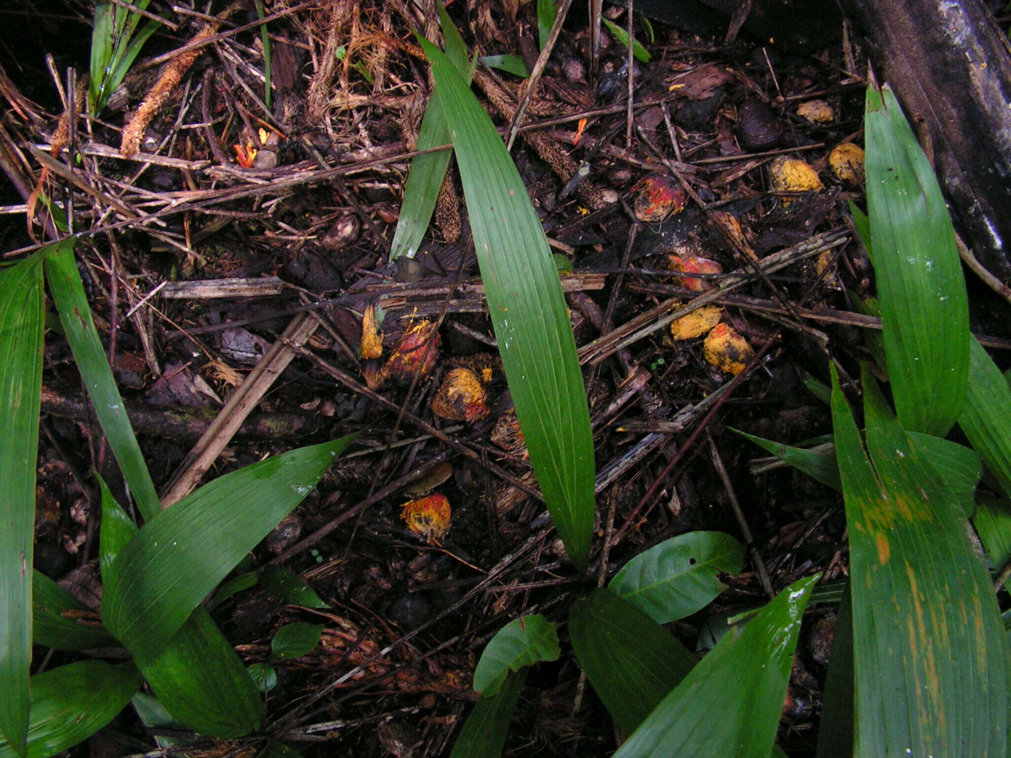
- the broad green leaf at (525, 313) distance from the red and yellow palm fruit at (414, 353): 96 mm
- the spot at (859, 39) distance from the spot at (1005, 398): 254 mm
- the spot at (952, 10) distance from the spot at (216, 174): 480 mm
